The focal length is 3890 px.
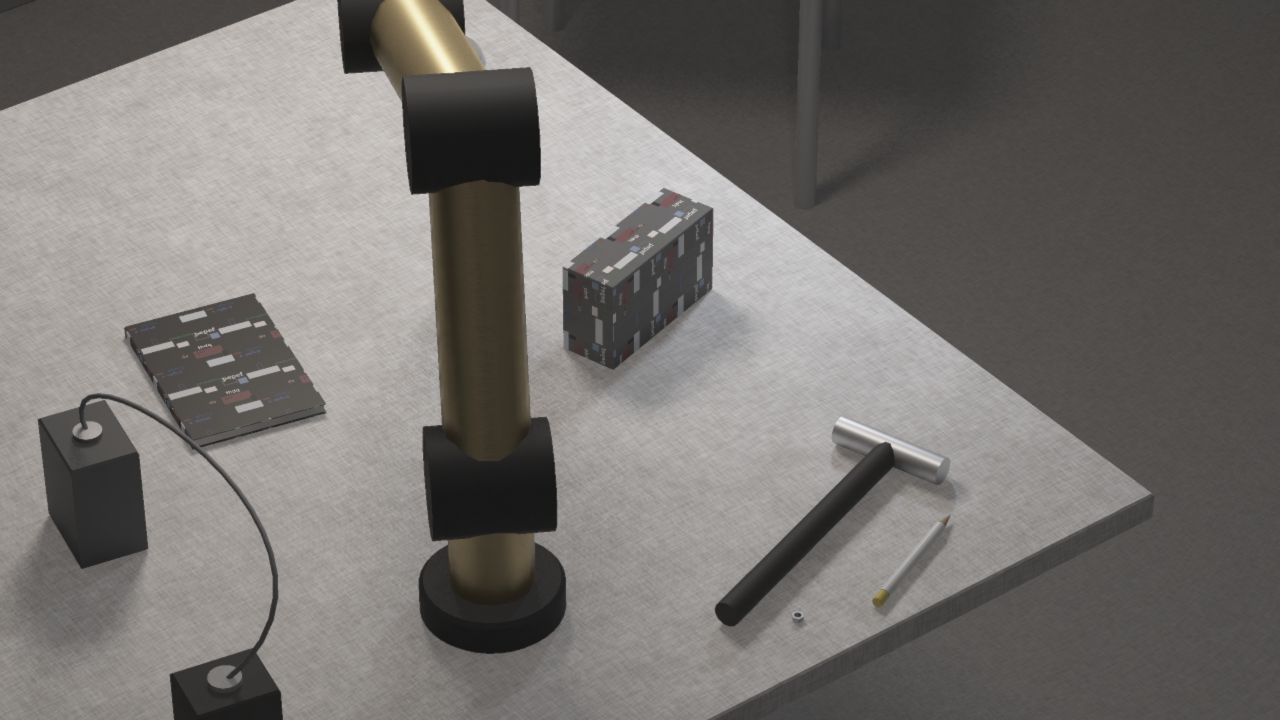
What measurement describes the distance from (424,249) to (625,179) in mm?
232

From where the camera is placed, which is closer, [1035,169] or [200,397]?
[200,397]

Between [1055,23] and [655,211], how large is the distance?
1760 mm

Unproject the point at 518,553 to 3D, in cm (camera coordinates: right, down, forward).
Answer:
(-10.4, 16.5, 331.1)

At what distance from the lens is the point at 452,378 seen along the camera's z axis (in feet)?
10.616

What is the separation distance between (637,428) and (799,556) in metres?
0.248

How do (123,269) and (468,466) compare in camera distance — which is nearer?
(468,466)

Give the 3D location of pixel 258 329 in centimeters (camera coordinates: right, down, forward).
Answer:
(-36.2, -2.9, 369.0)

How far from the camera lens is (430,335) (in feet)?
12.145

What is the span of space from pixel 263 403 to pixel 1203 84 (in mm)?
2001

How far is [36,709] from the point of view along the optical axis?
3.279m

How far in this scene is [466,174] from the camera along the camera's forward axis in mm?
3158

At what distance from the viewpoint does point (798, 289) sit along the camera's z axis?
12.343 ft

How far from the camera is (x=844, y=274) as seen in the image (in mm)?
3782

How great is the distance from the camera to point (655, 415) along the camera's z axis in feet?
11.821

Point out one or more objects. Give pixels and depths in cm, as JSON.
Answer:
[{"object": "hammer", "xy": [832, 508], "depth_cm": 345.7}, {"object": "box", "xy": [637, 278], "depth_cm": 363.2}]

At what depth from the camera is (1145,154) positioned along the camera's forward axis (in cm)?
508.1

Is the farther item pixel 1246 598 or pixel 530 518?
pixel 1246 598
